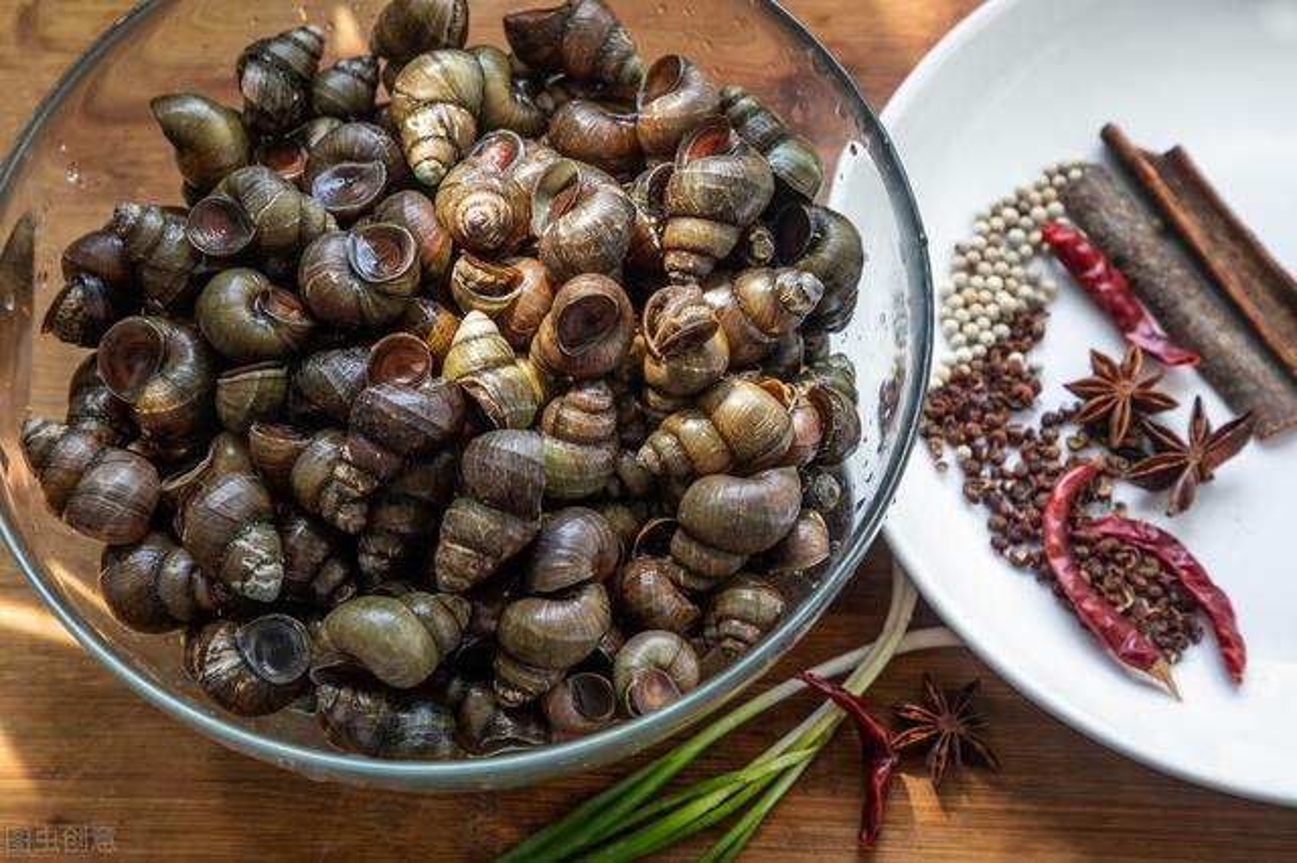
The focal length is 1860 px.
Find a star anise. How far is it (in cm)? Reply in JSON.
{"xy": [1188, 456], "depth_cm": 42.1}
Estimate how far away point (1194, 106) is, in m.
0.45
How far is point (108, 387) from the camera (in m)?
0.35
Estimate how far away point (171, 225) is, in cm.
35.2
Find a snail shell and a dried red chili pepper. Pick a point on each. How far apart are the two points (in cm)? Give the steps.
Snail shell: pixel (491, 507), depth ≈ 33.0 cm
Dried red chili pepper: pixel (1083, 588), depth ≈ 40.9 cm
Gap in the image plane ≈ 12.5 cm
Depth gap = 40.9 - 33.0 = 7.9 cm
Distance = √(gap in the image plane² + depth gap²) = √(12.5² + 7.9²) = 14.8 cm
